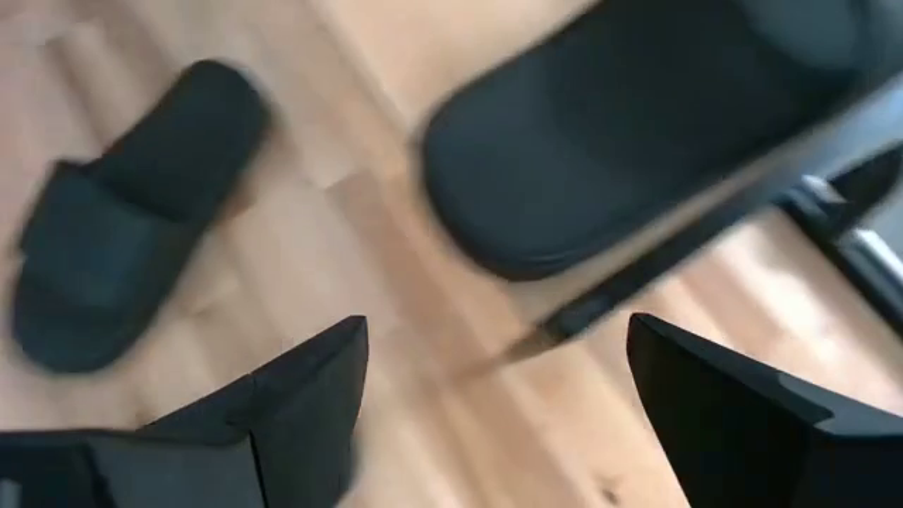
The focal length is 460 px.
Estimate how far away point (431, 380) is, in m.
0.309
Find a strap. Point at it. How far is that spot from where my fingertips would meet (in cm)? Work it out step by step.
Where the fingertips would meet: pixel (504, 333), depth ~ 10.9 cm
Strap: pixel (95, 242), depth ~ 27.7 cm
Forward = object depth - fingertip depth = 27.7 - 10.9 = 16.8 cm
Right of the fingertips ~ -23.3 cm
Down from the fingertips ~ -2.6 cm
Distance = sqrt(forward**2 + right**2 + down**2) = sqrt(16.8**2 + (-23.3)**2 + (-2.6)**2) = 28.8 cm
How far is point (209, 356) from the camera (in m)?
0.312
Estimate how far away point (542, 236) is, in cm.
30.8
